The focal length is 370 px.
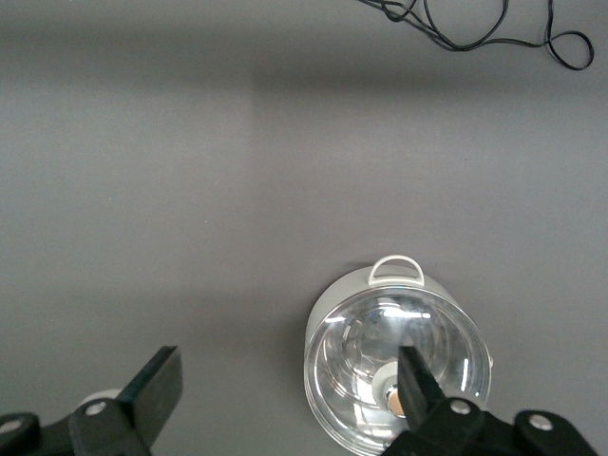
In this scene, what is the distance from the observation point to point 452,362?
0.544 metres

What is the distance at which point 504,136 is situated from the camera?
562 mm

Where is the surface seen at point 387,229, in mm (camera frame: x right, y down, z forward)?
(128, 0, 585)

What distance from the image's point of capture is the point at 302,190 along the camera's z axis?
1.917ft

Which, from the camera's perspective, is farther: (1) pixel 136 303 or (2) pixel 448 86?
(1) pixel 136 303

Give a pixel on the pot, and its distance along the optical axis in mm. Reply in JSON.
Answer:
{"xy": [356, 342], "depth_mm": 592}

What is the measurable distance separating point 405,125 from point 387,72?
0.280ft

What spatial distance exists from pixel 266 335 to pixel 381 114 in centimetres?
40.2

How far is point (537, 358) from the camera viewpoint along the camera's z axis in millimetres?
596

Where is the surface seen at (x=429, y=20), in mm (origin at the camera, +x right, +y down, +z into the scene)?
(186, -315, 550)

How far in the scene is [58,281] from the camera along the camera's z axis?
61.8 cm

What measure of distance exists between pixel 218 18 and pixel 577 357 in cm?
78.8

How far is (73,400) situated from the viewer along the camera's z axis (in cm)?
63.9

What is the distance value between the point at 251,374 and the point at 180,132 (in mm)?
417

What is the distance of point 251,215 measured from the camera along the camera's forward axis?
0.592 meters

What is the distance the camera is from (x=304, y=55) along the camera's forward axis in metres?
0.563

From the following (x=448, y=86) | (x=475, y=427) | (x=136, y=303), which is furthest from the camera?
(x=136, y=303)

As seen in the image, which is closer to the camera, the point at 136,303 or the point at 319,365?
the point at 319,365
